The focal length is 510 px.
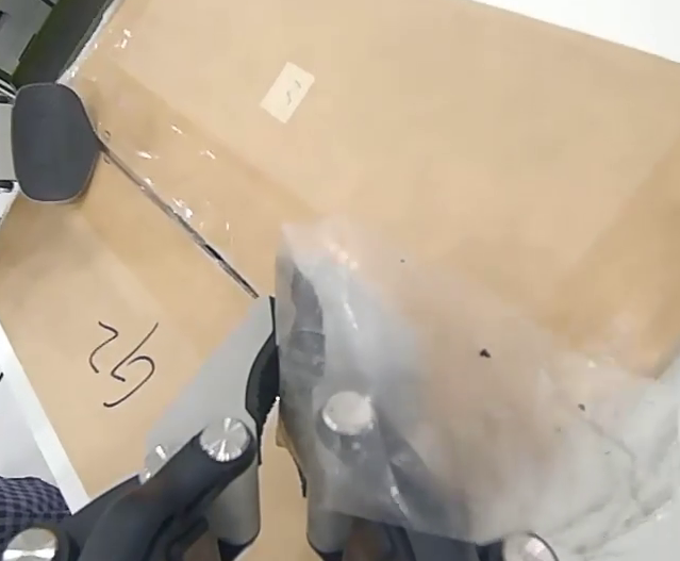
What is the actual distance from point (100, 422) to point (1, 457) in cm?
156.2

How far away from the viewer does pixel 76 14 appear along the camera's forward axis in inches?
60.63

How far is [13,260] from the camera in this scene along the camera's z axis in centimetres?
28.9

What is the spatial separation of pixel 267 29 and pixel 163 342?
14.5cm

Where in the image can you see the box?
[484, 103]

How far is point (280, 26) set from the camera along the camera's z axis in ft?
0.726

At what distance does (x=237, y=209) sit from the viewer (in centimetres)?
21.3

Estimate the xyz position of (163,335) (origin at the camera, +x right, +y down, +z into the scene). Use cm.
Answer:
(-7.9, 2.4, 21.6)

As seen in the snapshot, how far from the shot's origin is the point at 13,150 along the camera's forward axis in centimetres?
24.6

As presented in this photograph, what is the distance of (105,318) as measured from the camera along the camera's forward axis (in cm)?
23.7

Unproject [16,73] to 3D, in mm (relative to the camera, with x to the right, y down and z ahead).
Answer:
(-1099, -700, 1625)

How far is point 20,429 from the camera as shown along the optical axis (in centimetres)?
140.1

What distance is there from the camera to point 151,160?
24.5cm

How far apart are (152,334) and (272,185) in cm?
8.4
